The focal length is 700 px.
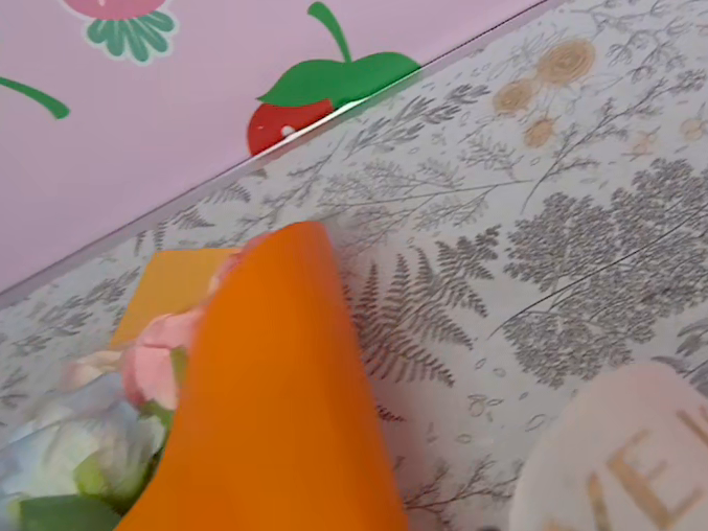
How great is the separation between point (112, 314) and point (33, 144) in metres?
0.133

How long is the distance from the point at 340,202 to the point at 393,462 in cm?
17.7

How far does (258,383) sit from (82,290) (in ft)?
0.876

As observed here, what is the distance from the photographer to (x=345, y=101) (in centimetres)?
55.6

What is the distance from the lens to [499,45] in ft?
1.549

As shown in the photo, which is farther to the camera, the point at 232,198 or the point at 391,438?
the point at 232,198

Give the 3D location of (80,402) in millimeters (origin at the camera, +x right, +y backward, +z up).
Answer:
(-129, -400, -60)

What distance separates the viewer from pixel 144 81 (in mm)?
535

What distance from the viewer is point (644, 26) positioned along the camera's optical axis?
16.01 inches

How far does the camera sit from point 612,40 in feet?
1.362

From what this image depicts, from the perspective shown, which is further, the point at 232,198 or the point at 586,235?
the point at 232,198

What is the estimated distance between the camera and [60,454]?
38.7 cm

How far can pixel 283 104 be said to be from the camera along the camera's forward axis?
0.555 m

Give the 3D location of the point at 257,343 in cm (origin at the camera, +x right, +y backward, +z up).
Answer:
(-4.3, -37.3, -3.3)

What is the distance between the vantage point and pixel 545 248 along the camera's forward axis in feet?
1.209

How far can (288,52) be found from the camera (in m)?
0.524

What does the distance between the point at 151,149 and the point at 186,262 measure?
0.107 meters

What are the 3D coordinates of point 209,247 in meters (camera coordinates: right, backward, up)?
(-0.094, -0.528, 0.016)

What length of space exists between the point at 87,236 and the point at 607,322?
45.4 cm

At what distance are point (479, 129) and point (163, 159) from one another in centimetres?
26.4
